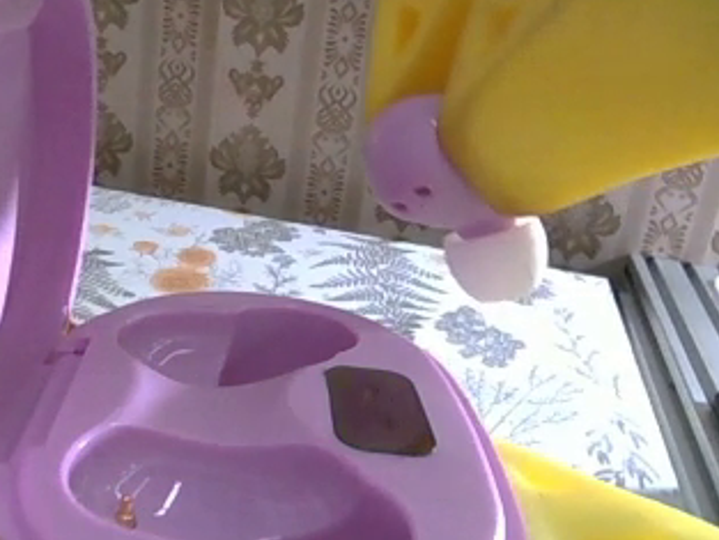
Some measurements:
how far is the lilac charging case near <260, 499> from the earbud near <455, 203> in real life 43mm
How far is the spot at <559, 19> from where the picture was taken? 89mm
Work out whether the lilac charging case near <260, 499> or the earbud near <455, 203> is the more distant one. the earbud
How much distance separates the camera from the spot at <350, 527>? 69mm
